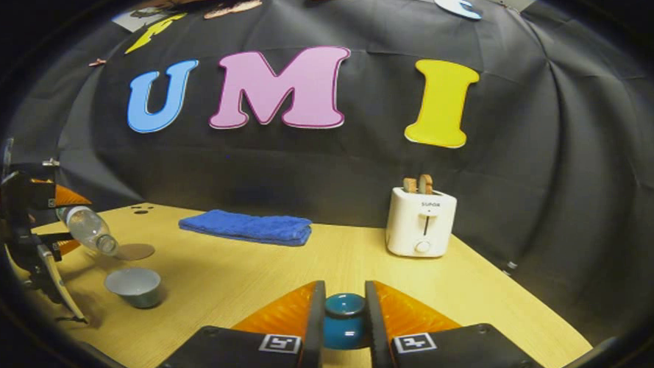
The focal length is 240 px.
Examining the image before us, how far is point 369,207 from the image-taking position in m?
0.641

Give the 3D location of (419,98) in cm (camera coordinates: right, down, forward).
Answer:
(23.8, -25.7, 54.6)

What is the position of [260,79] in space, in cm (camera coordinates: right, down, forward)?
(-19.3, -33.9, 59.6)

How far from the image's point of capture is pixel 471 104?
1.666ft

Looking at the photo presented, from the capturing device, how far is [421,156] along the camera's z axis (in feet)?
1.883

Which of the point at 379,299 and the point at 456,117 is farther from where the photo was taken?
the point at 456,117

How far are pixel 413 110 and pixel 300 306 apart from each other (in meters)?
0.586

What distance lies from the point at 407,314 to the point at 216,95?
748 millimetres

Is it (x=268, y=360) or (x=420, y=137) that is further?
(x=420, y=137)

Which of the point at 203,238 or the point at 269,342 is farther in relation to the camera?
the point at 203,238

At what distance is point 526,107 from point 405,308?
731 mm

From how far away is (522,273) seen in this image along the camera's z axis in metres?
0.466

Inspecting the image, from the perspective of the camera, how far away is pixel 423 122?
0.548m

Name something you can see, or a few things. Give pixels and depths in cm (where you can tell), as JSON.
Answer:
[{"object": "coaster", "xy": [134, 251]}, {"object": "white toaster", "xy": [420, 221], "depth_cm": 41.7}, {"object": "blue teacup lid", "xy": [343, 324], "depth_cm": 10.3}, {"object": "open teacup", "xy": [134, 286]}, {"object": "folded blue towel", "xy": [246, 227], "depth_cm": 54.0}, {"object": "table", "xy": [238, 295], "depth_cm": 27.6}]

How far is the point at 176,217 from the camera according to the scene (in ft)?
2.027

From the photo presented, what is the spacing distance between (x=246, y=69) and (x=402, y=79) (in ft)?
1.464

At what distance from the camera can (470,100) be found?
1.662 feet

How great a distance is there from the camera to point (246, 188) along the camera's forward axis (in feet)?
2.157
